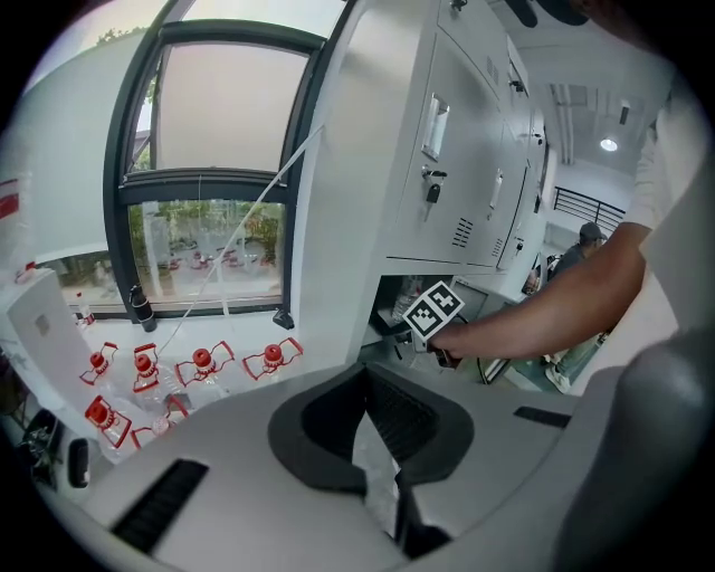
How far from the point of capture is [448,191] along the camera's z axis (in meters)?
0.27

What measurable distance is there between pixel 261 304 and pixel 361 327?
2.889 feet

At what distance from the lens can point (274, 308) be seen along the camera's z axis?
991mm

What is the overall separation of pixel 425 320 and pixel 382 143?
29.6 centimetres

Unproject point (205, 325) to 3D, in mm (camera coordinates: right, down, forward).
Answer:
(-824, 225, 697)

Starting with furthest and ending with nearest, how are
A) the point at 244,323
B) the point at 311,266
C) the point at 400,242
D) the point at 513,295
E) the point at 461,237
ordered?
the point at 513,295
the point at 244,323
the point at 311,266
the point at 461,237
the point at 400,242

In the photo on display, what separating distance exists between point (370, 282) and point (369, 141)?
24.2 centimetres

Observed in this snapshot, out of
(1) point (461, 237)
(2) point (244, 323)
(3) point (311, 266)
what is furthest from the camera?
(2) point (244, 323)

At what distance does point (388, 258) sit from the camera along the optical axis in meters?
0.27

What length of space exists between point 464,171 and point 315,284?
0.47 metres

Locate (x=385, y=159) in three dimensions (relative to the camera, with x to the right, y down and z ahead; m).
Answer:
(0.037, -0.177, 0.206)

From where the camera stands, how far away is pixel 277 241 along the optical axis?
93.1 centimetres

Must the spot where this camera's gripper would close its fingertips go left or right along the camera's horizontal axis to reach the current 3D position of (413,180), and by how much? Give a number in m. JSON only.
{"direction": "right", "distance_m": 0.072}

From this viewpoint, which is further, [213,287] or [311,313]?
[213,287]

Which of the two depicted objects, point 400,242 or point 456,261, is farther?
point 456,261

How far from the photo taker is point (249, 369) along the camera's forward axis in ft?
1.71

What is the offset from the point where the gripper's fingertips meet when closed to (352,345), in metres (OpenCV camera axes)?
(-0.023, 0.072, 0.216)

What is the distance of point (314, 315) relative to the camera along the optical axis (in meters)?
0.52

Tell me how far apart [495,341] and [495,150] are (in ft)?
1.46

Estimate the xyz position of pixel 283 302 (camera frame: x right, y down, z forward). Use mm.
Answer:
(-466, 114, 968)

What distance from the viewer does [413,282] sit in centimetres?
46.8

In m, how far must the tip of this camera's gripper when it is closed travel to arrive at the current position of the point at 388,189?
0.21

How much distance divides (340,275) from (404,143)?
0.26 metres

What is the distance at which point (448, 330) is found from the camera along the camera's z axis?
0.29 m

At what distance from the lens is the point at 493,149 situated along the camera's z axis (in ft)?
0.91

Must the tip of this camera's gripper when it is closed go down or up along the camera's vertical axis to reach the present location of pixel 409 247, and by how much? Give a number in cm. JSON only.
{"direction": "up", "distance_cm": 11.5}

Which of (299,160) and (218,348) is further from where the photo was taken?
(299,160)
